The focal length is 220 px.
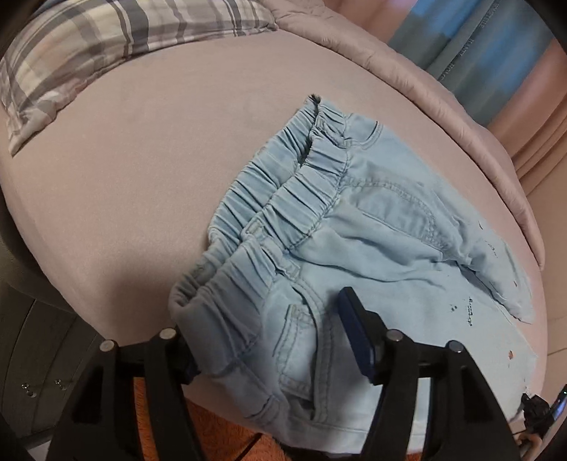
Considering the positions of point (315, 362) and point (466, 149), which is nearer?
point (315, 362)

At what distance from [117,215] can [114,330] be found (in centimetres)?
6.3

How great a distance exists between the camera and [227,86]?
0.200 meters

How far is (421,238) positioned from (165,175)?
0.184 meters

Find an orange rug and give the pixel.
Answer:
[218,433]

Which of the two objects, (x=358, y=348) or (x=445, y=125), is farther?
(x=445, y=125)

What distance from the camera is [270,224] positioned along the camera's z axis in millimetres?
114

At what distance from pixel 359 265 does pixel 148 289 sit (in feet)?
0.384

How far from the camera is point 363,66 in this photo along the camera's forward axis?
0.490 metres

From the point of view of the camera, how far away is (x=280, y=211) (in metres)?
0.117

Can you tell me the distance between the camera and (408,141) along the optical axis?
0.959ft

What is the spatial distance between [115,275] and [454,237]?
0.238 metres

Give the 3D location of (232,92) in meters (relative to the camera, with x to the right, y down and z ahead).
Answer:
(-0.053, -0.143, 0.196)

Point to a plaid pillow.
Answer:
(102, 43)

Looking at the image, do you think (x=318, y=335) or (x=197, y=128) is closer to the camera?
(x=318, y=335)

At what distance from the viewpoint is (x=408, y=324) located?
12.3 centimetres

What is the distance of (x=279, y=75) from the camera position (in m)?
0.257

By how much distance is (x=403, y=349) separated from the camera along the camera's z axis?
62mm

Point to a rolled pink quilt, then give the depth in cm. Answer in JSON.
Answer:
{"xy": [447, 116], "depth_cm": 45.6}

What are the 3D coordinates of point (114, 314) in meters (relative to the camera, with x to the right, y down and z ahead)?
(-0.082, 0.040, 0.080)

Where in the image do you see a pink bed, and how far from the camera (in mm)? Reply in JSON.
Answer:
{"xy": [138, 160], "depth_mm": 123}
